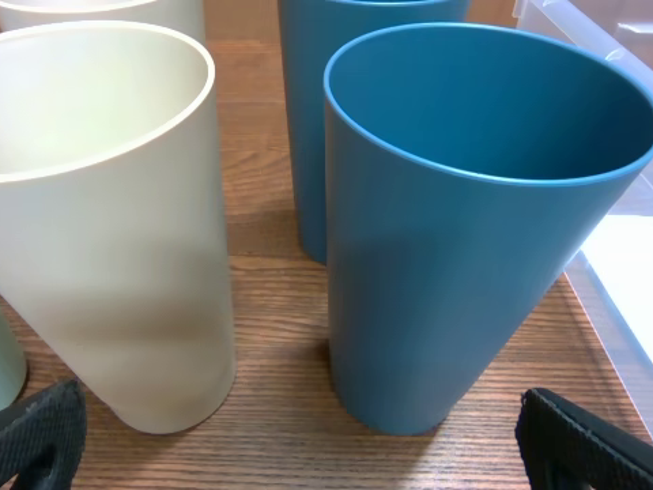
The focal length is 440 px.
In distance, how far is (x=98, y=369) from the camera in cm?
15.8

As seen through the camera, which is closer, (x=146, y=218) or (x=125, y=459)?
(x=146, y=218)

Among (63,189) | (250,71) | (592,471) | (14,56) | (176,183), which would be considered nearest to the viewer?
(592,471)

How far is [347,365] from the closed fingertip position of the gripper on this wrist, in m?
0.10

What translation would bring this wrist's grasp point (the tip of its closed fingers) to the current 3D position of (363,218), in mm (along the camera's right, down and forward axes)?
(16, -42, 31)

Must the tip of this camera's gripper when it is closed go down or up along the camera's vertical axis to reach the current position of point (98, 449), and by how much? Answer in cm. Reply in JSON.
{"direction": "down", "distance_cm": 6.5}

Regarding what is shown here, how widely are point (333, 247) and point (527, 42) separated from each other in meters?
0.09

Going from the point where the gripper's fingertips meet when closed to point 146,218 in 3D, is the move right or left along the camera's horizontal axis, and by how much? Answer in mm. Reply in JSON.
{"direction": "left", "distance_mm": 43}

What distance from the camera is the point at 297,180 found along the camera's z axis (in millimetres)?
270

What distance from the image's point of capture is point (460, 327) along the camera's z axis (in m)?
0.14

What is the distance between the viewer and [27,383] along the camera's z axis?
9.01 inches

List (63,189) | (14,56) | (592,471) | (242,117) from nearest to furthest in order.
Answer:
(592,471) < (63,189) < (14,56) < (242,117)

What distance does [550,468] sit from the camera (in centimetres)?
8.6

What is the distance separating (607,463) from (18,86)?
18.7cm

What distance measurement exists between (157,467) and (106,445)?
29mm

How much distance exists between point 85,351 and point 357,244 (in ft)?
0.33

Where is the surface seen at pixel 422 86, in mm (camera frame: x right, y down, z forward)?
(36, -59, 167)

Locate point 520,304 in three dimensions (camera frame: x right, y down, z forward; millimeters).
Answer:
(58, 18, 136)

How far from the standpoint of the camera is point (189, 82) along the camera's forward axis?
148 millimetres

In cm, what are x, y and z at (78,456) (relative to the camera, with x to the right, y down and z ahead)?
(-5.3, 4.5, 9.1)

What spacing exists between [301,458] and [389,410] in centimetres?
5.0

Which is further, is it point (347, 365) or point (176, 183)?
point (347, 365)

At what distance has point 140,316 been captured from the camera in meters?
0.14

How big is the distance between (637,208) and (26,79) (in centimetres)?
25.5

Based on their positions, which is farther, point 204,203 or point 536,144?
point 536,144

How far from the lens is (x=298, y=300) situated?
275 millimetres

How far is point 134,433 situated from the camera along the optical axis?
0.700 feet
